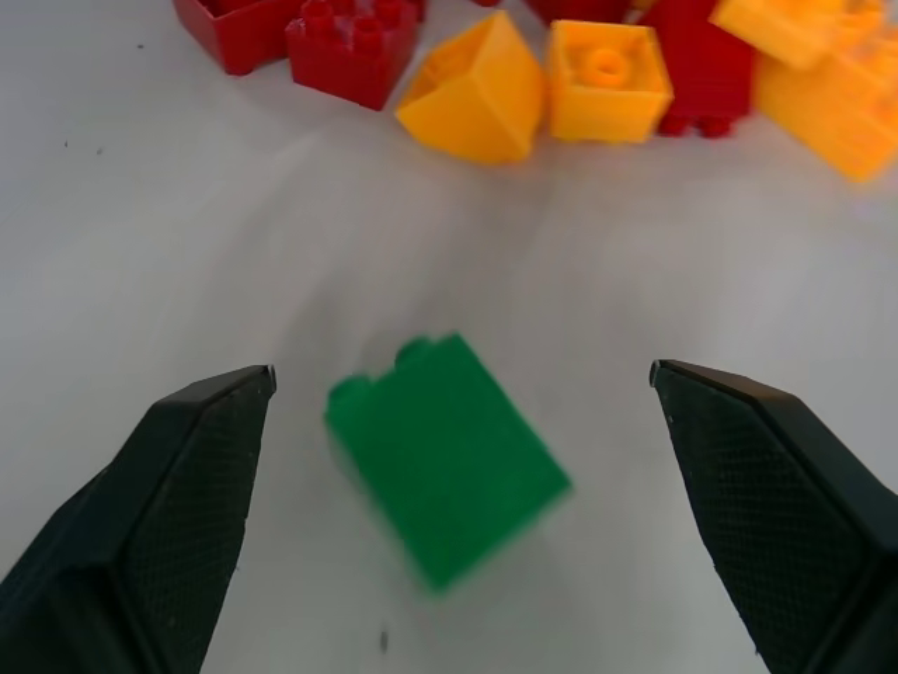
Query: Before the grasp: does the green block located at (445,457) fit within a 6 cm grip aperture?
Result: yes
